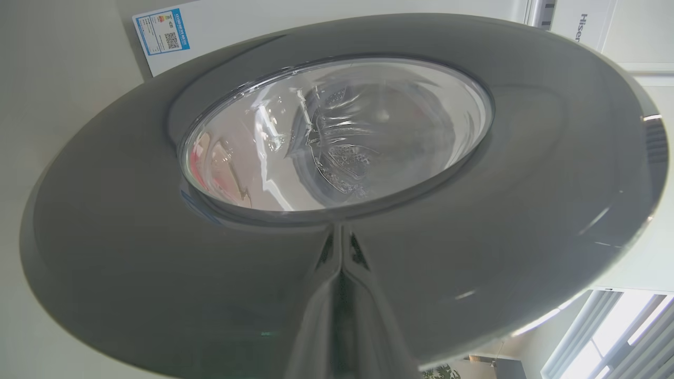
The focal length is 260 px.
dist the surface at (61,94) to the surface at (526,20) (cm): 71.0
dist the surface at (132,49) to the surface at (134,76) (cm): 4.9
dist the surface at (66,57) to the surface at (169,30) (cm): 16.9
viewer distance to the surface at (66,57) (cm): 36.0
